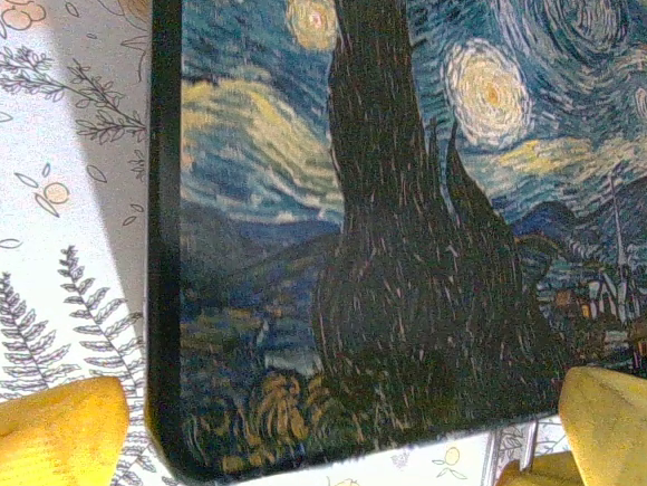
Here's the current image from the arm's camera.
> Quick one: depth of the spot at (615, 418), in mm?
It's roughly 76 millimeters from the lens.
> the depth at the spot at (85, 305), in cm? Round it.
That's 15 centimeters.
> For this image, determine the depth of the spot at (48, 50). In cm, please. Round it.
About 15 centimeters from the camera.
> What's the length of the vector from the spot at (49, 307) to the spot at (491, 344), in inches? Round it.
Somewhere around 6 inches.
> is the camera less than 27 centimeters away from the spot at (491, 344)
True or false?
True.
